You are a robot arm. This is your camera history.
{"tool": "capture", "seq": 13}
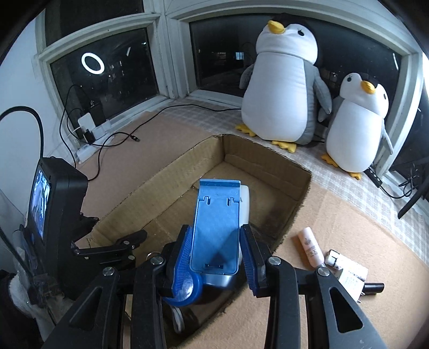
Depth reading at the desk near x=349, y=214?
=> 0.212 m
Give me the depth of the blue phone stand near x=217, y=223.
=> 0.124 m
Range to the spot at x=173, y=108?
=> 0.522 m
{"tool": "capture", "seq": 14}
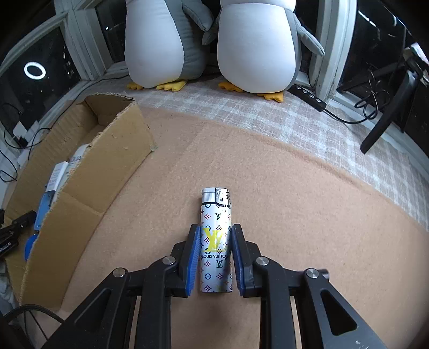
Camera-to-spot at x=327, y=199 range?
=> 0.134 m
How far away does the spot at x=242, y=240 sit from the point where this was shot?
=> 0.095 m
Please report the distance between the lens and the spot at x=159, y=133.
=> 0.191 m
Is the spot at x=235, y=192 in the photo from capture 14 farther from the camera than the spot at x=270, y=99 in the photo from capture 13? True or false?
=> false
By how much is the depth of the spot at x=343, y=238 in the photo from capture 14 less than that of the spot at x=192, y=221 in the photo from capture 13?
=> 0.115 m
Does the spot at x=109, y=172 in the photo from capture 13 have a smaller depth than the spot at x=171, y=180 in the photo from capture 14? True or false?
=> false
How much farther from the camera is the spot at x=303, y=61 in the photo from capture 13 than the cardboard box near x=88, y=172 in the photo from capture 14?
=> 0.100 m
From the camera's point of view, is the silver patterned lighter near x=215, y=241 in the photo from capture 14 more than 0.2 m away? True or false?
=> false
